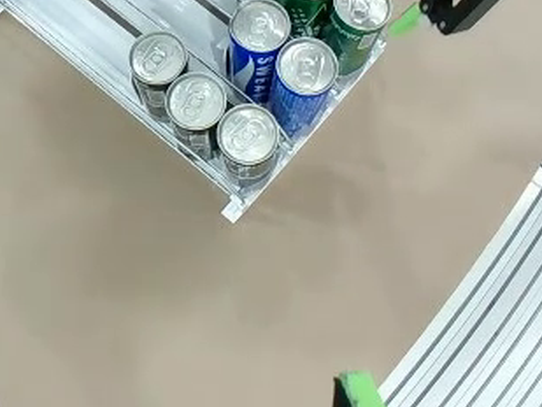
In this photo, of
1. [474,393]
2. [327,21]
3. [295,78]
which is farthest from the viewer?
[474,393]

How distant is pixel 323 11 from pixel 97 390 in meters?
0.42

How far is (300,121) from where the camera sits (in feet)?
1.96

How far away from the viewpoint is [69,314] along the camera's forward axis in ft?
1.98

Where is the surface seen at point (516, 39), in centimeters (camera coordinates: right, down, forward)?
(29.4, -18.8, 69.3)

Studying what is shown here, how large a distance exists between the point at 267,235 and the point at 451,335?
295 mm

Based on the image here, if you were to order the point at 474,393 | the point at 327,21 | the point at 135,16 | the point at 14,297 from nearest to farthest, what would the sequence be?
1. the point at 327,21
2. the point at 14,297
3. the point at 135,16
4. the point at 474,393

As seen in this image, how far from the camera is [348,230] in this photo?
0.64 metres

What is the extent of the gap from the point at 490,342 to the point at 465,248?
189mm

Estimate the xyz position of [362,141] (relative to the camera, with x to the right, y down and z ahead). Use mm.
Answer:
(96, -64, 657)

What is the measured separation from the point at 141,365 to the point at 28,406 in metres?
0.12

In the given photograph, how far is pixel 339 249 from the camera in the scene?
0.64m

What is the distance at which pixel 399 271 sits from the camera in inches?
25.11

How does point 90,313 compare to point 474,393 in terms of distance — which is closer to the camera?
point 90,313

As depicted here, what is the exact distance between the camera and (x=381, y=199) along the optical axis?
0.65 metres

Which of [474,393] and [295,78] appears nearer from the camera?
[295,78]

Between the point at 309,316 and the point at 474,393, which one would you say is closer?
the point at 309,316

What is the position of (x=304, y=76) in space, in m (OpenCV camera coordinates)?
(0.029, -0.104, 0.515)

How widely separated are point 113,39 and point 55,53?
0.07 m

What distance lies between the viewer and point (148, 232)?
625 mm

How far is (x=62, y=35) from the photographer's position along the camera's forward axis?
64.9 cm

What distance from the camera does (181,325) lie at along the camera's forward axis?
0.61m
